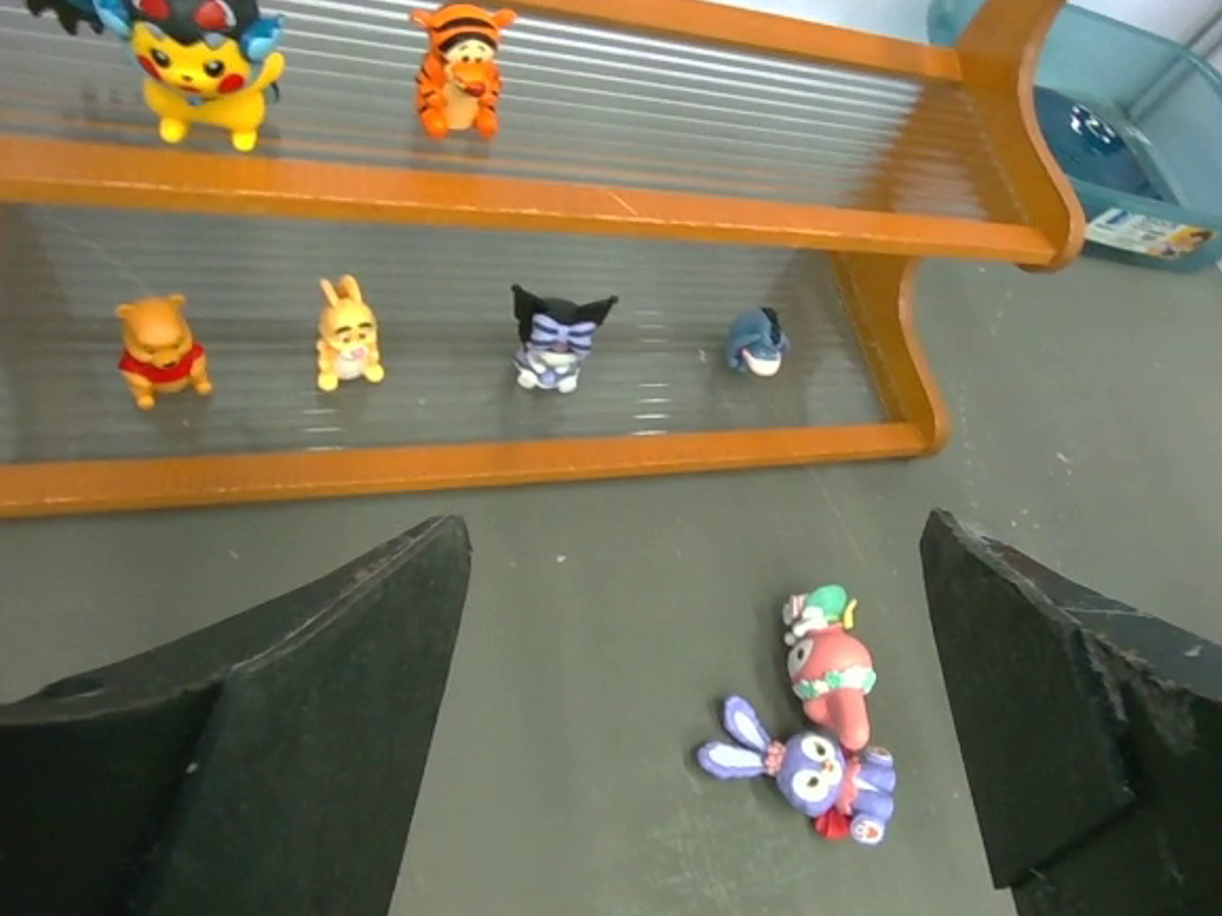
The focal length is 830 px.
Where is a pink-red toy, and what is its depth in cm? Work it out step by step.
Location: (832, 674)
Opposite edges: (808, 595), (856, 752)
Apparent size = √((856 - 808)² + (752 - 595)²) = 164 px
Real size ≈ 7.6 cm
Distance = focal length · real size / apparent size = 830 · 7.6 / 164 = 38.5 cm
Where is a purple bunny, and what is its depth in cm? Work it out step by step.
Location: (832, 786)
Opposite edges: (715, 741), (891, 806)
Apparent size = √((891 - 715)² + (806 - 741)²) = 188 px
Real size ≈ 8.5 cm
Distance = focal length · real size / apparent size = 830 · 8.5 / 188 = 37.5 cm
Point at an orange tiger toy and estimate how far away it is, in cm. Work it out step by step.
Location: (456, 77)
Opposite edges: (464, 5), (464, 127)
Apparent size = 127 - 5 = 122 px
Real size ≈ 4.4 cm
Distance = focal length · real size / apparent size = 830 · 4.4 / 122 = 29.9 cm
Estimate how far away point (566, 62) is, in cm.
35.2
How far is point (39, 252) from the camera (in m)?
0.377
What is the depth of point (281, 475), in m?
0.355
